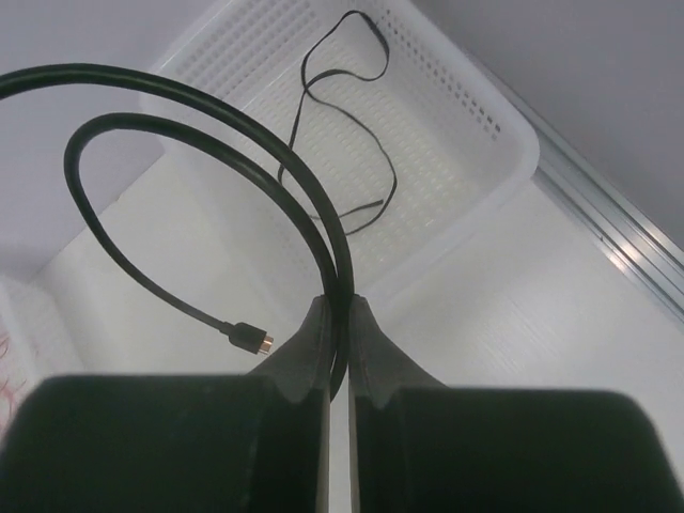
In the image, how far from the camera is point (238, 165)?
130 millimetres

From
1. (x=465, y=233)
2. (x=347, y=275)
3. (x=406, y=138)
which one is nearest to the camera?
(x=347, y=275)

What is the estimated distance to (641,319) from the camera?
0.403m

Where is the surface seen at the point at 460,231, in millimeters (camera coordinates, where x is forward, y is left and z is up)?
(361, -97, 20)

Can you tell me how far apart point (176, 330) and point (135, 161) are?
0.230 m

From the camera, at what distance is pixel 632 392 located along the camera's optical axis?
39.1 cm

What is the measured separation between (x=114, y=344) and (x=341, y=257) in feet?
1.774

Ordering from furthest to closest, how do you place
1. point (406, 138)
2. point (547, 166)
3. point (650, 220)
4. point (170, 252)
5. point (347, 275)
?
1. point (170, 252)
2. point (406, 138)
3. point (547, 166)
4. point (650, 220)
5. point (347, 275)

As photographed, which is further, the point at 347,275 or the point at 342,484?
the point at 342,484

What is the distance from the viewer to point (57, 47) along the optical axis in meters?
0.390

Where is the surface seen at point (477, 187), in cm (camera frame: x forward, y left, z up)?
(46.1, -14.2, 7.3)

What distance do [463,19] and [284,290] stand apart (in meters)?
0.367

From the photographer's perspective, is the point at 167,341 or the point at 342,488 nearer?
the point at 342,488

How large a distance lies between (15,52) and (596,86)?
0.513 meters

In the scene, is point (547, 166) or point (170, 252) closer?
point (547, 166)

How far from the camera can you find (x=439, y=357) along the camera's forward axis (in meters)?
0.445

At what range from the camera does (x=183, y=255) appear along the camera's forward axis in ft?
1.840

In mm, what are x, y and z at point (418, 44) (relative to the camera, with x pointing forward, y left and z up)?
(414, -69, 207)

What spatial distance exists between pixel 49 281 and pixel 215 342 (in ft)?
0.903

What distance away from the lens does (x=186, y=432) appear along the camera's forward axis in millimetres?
31

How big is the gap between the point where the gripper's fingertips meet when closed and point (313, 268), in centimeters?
35.6

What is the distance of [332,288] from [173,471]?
0.367ft

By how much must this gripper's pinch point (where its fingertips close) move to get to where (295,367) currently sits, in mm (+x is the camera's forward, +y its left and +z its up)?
(-65, 9, -5)

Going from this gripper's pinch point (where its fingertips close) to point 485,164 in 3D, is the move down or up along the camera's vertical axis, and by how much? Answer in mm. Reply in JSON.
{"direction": "up", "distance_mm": 109}

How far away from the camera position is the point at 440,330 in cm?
45.1

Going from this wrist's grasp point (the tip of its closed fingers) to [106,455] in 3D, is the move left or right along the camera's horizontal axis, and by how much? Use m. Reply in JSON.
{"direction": "left", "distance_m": 0.016}

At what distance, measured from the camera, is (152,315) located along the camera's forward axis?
0.554 metres
